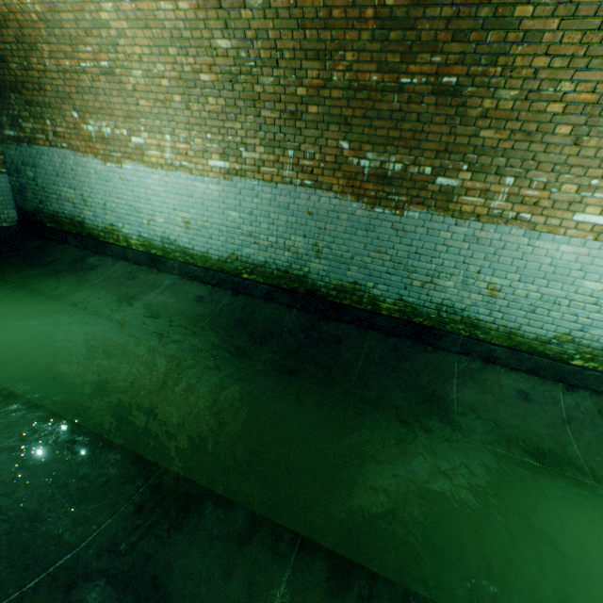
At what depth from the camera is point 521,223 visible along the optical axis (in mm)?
3695

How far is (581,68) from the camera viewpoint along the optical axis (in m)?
2.86

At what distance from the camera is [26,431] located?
2.67m

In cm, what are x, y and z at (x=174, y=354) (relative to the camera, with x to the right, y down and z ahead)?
(-177, 74, 421)

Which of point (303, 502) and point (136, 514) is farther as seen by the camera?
point (303, 502)

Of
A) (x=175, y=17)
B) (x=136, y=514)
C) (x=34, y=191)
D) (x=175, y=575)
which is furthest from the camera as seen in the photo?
(x=34, y=191)

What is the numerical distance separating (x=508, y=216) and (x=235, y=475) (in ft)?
13.8

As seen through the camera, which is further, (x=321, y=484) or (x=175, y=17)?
(x=175, y=17)

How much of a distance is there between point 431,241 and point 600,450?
303 cm

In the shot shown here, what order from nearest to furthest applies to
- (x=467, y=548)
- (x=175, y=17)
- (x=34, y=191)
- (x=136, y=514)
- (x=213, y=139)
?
(x=136, y=514), (x=467, y=548), (x=175, y=17), (x=213, y=139), (x=34, y=191)

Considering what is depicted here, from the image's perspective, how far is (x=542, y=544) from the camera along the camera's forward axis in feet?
8.21

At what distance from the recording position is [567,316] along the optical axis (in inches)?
152

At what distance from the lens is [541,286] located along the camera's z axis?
3852mm

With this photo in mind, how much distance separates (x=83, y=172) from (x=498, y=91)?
690 cm

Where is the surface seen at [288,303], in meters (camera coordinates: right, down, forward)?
(-0.22, 0.04, 5.12)

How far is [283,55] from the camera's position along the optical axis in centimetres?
368

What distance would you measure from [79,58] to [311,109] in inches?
155

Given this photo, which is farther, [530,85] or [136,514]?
[530,85]

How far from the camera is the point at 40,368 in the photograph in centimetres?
360

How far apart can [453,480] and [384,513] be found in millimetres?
870

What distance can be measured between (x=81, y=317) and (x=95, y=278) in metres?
1.24

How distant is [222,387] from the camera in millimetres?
3727

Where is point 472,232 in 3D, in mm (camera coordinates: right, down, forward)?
(2219, -899, 3912)
